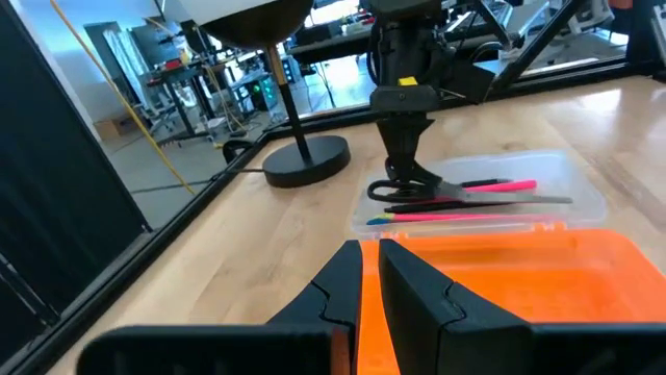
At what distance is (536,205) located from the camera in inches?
13.64

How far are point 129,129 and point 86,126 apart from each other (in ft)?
10.36

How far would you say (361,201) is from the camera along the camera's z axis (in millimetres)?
440

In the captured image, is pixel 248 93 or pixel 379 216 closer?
pixel 379 216

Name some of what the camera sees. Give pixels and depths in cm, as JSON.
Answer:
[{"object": "black-handled scissors", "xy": [457, 195], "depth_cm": 36.8}]

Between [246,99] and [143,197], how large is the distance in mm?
2153

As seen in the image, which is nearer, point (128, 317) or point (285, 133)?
point (128, 317)

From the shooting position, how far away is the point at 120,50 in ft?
15.11

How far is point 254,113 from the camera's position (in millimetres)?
4930

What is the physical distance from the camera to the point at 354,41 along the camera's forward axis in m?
1.12

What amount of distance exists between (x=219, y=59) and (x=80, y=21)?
6.033ft

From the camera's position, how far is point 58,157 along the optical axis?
6.549 ft

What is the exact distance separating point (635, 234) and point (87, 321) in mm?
534

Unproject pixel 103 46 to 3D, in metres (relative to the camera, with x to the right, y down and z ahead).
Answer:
(-3.138, -1.955, 4.506)

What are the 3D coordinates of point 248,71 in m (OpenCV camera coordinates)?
(-1.228, -1.680, 4.716)

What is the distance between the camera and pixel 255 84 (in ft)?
15.80

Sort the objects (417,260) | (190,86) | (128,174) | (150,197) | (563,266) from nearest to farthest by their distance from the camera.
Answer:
(417,260)
(563,266)
(150,197)
(128,174)
(190,86)

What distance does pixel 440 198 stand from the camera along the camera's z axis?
1.203 ft
